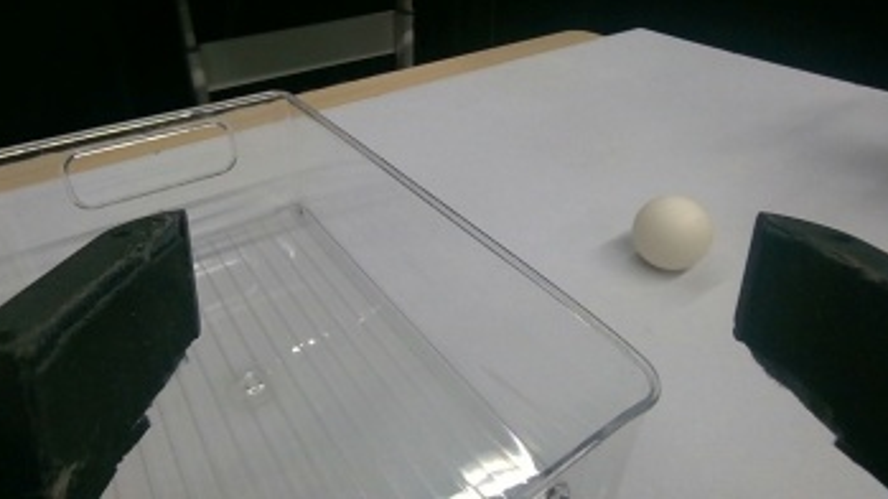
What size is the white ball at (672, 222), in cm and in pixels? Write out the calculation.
Real size ≈ 3.7 cm
Endpoints: (672, 197), (672, 268)
Size in the image = 268 − 197 = 71 px
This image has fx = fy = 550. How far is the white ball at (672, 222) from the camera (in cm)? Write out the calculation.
Distance from the camera = focal length × real size / size in the image = 550 × 3.7 / 71 = 28.7 cm
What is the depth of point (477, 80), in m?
0.547
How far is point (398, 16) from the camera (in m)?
1.958
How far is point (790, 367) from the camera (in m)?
0.067
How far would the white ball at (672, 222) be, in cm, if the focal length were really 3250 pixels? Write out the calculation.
Distance from the camera = focal length × real size / size in the image = 3250 × 3.7 / 71 = 169.4 cm
